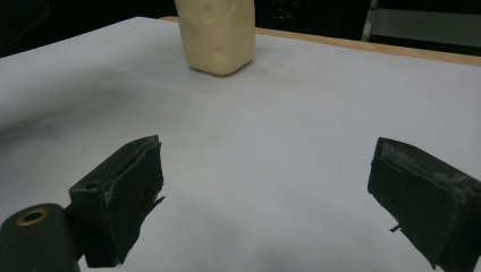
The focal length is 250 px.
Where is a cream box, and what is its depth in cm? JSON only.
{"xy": [219, 34], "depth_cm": 29.7}
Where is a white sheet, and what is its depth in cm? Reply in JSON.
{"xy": [295, 113], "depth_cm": 26.3}
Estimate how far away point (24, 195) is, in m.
0.199
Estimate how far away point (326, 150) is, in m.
0.218
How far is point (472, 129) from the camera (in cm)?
22.6
